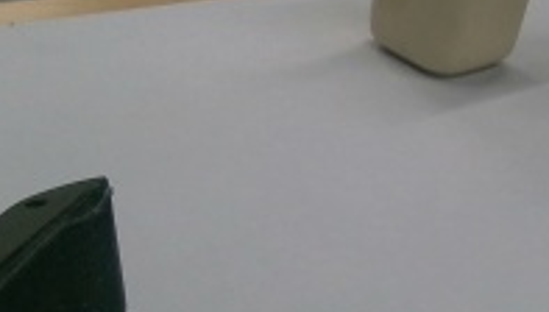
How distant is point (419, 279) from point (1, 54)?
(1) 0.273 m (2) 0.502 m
1
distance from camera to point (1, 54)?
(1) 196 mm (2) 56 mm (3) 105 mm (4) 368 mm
4
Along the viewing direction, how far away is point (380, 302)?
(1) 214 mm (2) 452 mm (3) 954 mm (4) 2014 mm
1
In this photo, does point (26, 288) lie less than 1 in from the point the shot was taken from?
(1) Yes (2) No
2
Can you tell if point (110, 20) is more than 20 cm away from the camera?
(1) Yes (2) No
1
